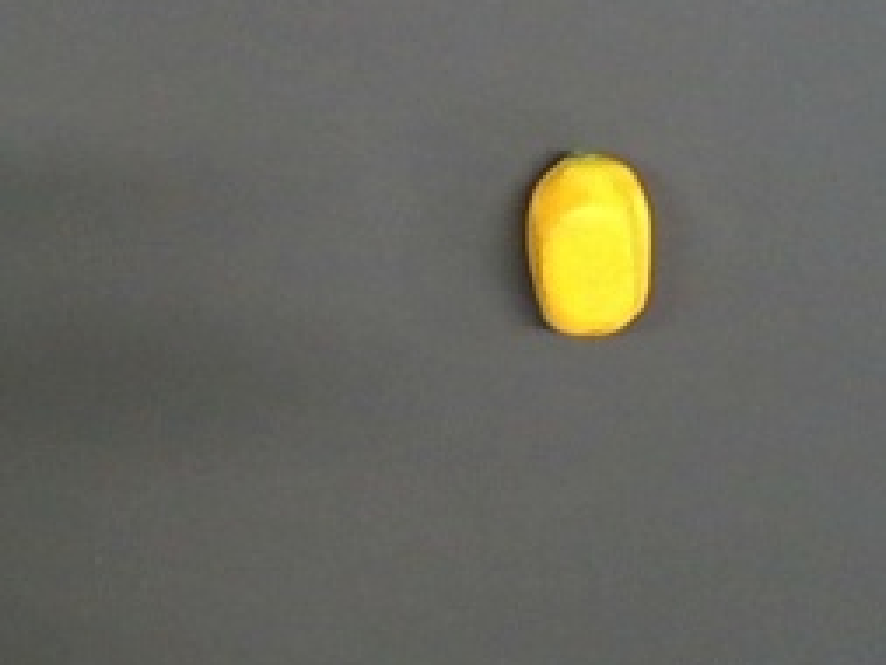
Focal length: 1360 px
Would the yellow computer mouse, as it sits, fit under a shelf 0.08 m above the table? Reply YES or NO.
YES

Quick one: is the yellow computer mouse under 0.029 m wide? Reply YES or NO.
NO

